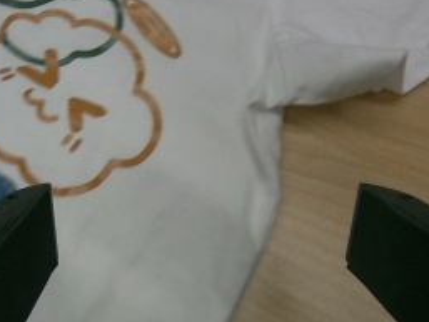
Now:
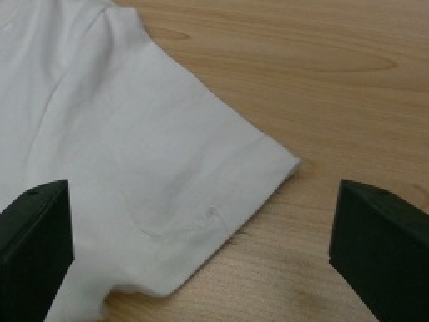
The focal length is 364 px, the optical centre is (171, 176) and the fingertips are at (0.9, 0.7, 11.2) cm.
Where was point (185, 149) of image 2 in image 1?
[401, 2]
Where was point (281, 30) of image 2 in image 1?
out of view
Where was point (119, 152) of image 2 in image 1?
out of view
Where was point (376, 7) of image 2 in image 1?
out of view
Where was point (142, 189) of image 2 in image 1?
[368, 23]
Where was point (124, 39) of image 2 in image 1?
out of view
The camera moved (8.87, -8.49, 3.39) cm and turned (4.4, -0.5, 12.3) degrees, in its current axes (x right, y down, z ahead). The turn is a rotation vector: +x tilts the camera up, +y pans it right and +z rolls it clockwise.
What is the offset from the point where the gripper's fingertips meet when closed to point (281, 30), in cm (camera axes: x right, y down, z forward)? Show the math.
In image 1: out of view, so can't triangulate
Estimated depth ≈ 18.3 cm
Right of the camera = (x − centre x) × depth / focal length = (281 − 171) × 18.3 / 364 = 5.5 cm
Down from the camera = (y − centre y) × depth / focal length = (30 − 176) × 18.3 / 364 = -7.3 cm
From the fingertips = (right, down, depth) − fingertips = (5.5, -7.3, 18.3) − (0.9, 0.7, 11.2) = (4.6, -8.0, 7.1) cm
If I closed now, would that point be between the fingertips? no
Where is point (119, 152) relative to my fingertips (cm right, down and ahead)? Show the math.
In image 1: out of view, so can't triangulate
Estimated depth ≈ 16.4 cm
Right of the camera = (x − centre x) × depth / focal length = (119 − 171) × 16.4 / 364 = -2.3 cm
Down from the camera = (y − centre y) × depth / focal length = (152 − 176) × 16.4 / 364 = -1.1 cm
From the fingertips = (right, down, depth) − fingertips = (-2.3, -1.1, 16.4) − (0.9, 0.7, 11.2) = (-3.2, -1.8, 5.2) cm
If I closed now, would that point be between the fingertips? no
